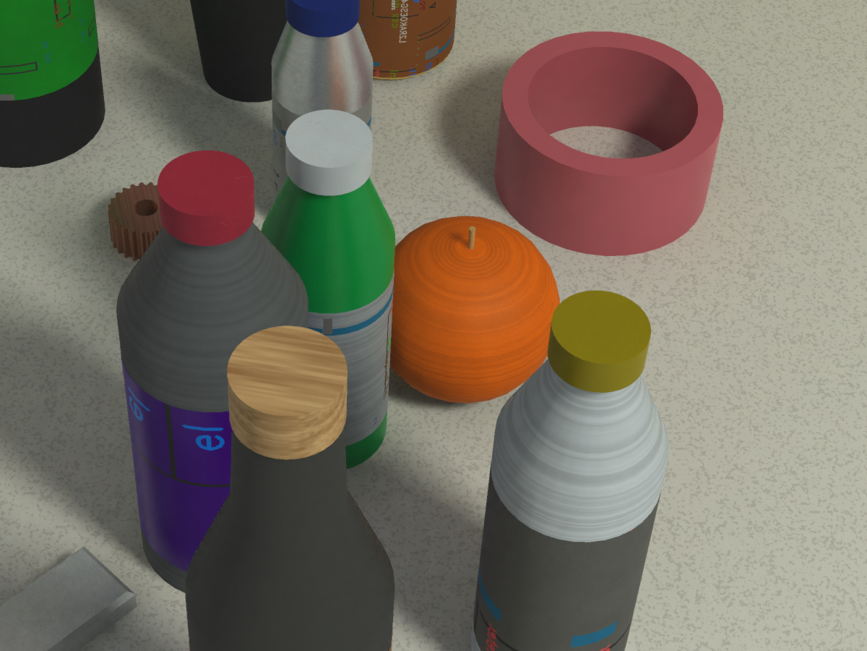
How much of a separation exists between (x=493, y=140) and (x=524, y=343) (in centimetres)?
17.8

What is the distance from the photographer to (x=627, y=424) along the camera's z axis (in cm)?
56.6

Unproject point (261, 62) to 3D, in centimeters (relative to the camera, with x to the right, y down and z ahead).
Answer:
(-8.0, -12.2, 86.1)

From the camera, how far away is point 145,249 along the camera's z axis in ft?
2.631

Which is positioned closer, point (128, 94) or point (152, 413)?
point (152, 413)

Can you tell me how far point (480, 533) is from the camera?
71.6cm

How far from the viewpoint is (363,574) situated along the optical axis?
51.0cm

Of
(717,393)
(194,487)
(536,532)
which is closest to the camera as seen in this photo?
(536,532)

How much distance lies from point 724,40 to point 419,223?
20.8 centimetres

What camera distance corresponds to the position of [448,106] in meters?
0.886

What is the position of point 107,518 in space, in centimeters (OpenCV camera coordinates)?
(-12.6, 7.4, 71.2)

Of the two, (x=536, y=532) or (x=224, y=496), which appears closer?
(x=536, y=532)

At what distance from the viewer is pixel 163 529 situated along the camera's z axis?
0.667 m

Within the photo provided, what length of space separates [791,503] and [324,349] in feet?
1.058

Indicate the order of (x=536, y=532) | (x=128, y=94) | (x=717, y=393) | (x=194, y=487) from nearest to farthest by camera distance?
1. (x=536, y=532)
2. (x=194, y=487)
3. (x=717, y=393)
4. (x=128, y=94)

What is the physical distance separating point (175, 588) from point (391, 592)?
0.186 m

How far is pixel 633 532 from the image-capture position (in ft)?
1.947

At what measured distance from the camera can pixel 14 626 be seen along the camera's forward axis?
663 millimetres

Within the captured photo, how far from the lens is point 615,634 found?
0.639 m

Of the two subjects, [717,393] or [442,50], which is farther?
[442,50]

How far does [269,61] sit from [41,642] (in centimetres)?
31.8

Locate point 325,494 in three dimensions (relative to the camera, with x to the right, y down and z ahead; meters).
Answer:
(-0.028, 0.044, 0.481)

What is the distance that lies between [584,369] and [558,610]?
0.106 m
